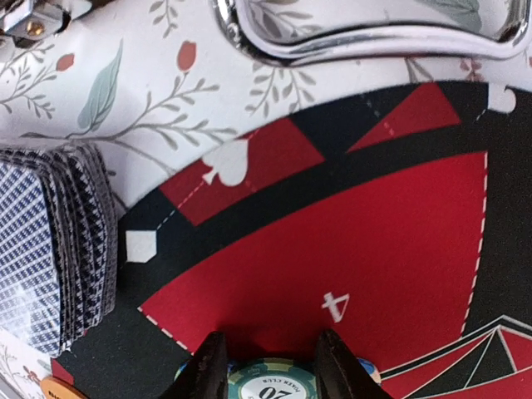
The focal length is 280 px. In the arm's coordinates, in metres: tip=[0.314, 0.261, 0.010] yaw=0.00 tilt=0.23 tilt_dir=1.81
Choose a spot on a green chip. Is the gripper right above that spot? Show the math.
Green chip: at (264, 378)
Where the gripper would land: (271, 342)
Gap right in the picture ≈ -0.002 m
Gap up in the picture ≈ -0.010 m
Picture right, in the arm's axes = (cos(yaw), sin(yaw)) = (cos(0.00), sin(0.00)) = (1.000, 0.000)
Picture up, in the arm's axes = (-sin(yaw), cos(yaw)) = (0.000, 1.000)
Move = gap right × picture right + gap up × picture up = -0.002 × (1.000, 0.000) + (-0.010) × (0.000, 1.000) = (-0.002, -0.010) m
Target = tip + move = (0.314, 0.261) + (-0.002, -0.010) = (0.312, 0.251) m
Length of the move = √((-0.002)² + (-0.010)²) = 0.010 m
Lined up (within 0.02 m)? 0.010 < 0.02, so yes
